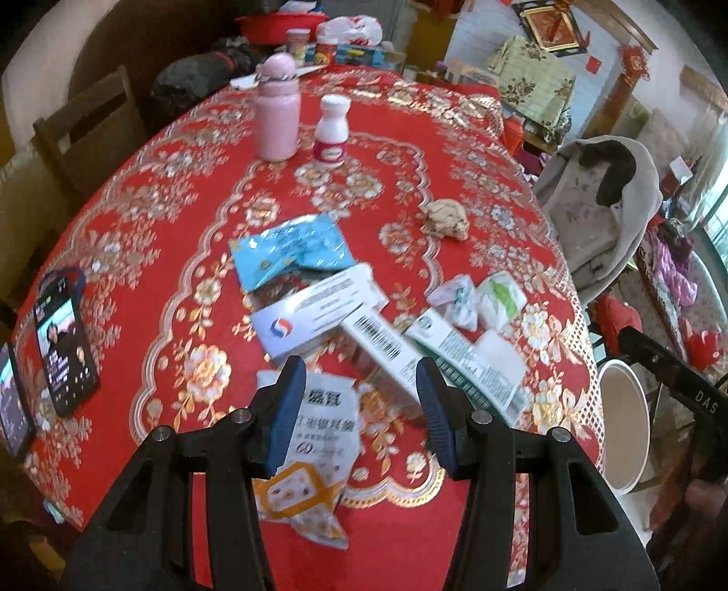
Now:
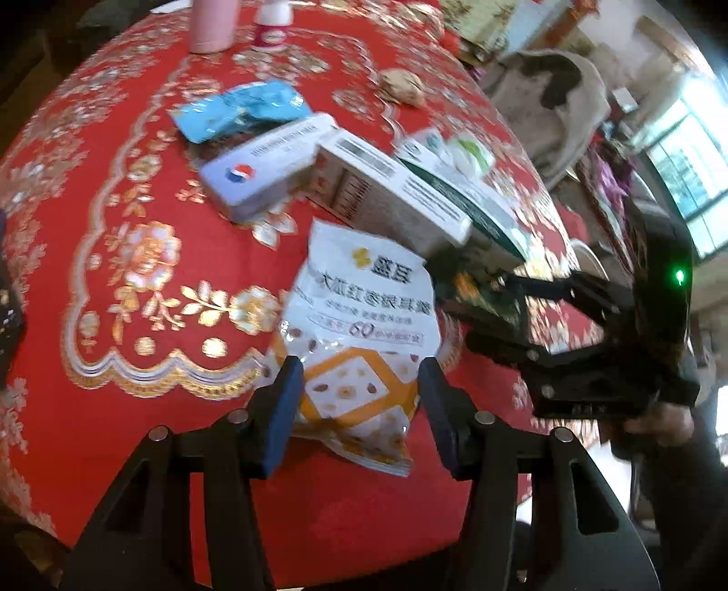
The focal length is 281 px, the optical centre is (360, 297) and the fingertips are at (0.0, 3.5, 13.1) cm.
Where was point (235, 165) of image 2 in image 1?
[278, 319]
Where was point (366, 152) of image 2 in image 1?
[379, 333]
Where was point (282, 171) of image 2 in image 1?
[315, 331]
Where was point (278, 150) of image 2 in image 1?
[315, 307]
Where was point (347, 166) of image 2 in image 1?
[361, 346]
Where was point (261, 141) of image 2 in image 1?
[303, 293]
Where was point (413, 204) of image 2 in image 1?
[407, 388]
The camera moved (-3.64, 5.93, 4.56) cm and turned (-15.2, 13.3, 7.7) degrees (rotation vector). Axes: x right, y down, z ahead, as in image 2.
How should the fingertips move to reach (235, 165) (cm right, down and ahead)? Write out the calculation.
Match in image 1: (278, 319)
Lens distortion: too large to triangulate
Depth by eye ≈ 15.6 cm
Right of the camera ≈ -8.2 cm
Down from the camera ≈ -8.6 cm
From the fingertips = (right, down, depth) - fingertips = (-8.2, -8.6, 15.6) - (0.0, 3.5, 13.1) = (-8.2, -12.1, 2.5) cm
Would closing now pinch that exact spot? no
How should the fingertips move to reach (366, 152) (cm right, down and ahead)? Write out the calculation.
Match in image 1: (379, 333)
Lens distortion: too large to triangulate
Depth by eye ≈ 15.2 cm
Right of the camera ≈ 0.3 cm
Down from the camera ≈ -8.6 cm
From the fingertips = (right, down, depth) - fingertips = (0.3, -8.6, 15.2) - (0.0, 3.5, 13.1) = (0.3, -12.1, 2.1) cm
Would closing now pinch that exact spot? no
